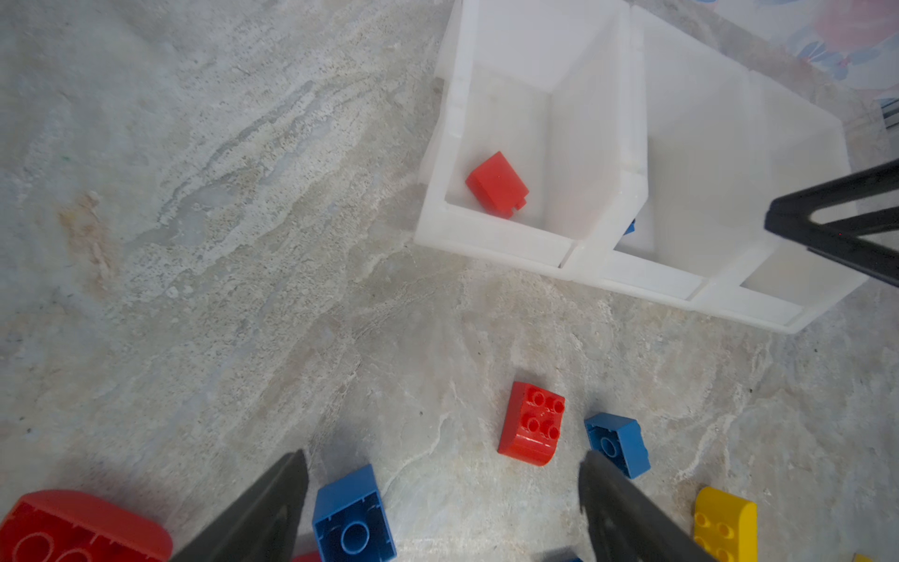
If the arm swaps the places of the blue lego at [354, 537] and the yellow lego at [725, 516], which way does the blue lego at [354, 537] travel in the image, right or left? Right.
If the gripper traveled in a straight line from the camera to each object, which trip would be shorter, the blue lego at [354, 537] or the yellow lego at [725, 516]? The blue lego.
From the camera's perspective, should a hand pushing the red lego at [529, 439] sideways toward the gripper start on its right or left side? Right.
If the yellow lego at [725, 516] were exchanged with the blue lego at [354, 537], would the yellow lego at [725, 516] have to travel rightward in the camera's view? No.
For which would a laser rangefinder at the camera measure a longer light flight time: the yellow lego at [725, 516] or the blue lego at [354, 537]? The yellow lego.
